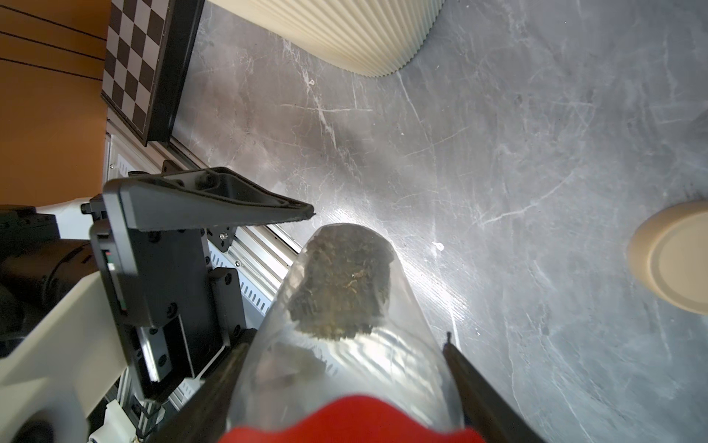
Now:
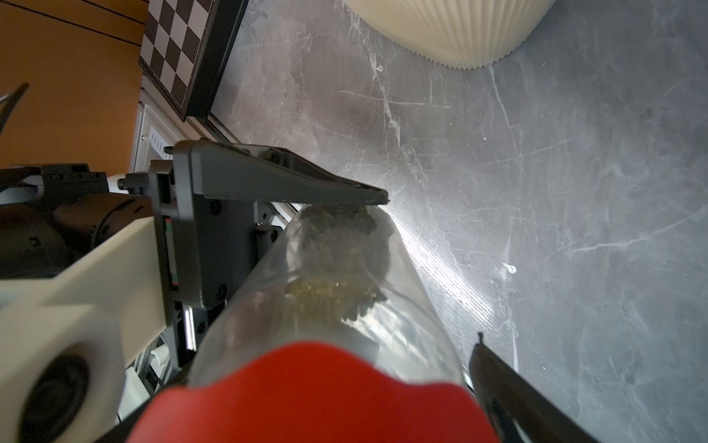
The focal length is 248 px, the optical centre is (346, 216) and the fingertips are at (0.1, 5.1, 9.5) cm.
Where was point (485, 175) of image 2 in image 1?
[407, 165]
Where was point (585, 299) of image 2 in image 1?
[500, 264]
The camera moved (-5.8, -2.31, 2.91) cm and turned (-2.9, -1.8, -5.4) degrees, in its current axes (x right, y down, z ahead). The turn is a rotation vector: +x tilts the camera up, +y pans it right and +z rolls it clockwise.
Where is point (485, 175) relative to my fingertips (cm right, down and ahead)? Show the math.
Match in image 1: (407, 165)
Lens distortion: small
Without the rotation = (407, 165) rotated by (2.9, 1.8, 5.4) degrees = (421, 158)
Disparity in x = 421 - 485 = -64 px
Pixels from centre = 421 - 346 = 75 px
Depth = (focal length * move right - pixels from centre * move ahead) / disparity = (248 * (-5.8) - 75 * 2.91) / (-64) = (-1438.4 - 218.25) / (-64) = -1656.65 / (-64) = 25.9 cm
Right of the camera ≈ 14.5 cm
Down from the camera ≈ -4.0 cm
Offset = (right, down, depth) - fingertips = (14.5, -4.0, 25.9) - (0.1, 5.1, 9.5) = (14.4, -9.1, 16.4) cm
Is that point where the fingertips would close? no
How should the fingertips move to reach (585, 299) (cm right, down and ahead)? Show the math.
Match in image 1: (500, 264)
Lens distortion: small
Without the rotation = (500, 264) rotated by (2.9, 1.8, 5.4) degrees = (505, 267)
Disparity in x = 505 - 585 = -80 px
Pixels from centre = 505 - 346 = 159 px
Depth = (focal length * move right - pixels from centre * move ahead) / disparity = (248 * (-5.8) - 159 * 2.91) / (-80) = (-1438.4 - 462.69) / (-80) = -1901.09 / (-80) = 23.8 cm
Right of the camera ≈ 23.0 cm
Down from the camera ≈ 7.4 cm
Offset = (right, down, depth) - fingertips = (23.0, 7.4, 23.8) - (0.1, 5.1, 9.5) = (22.9, 2.3, 14.3) cm
Is that point where the fingertips would close? no
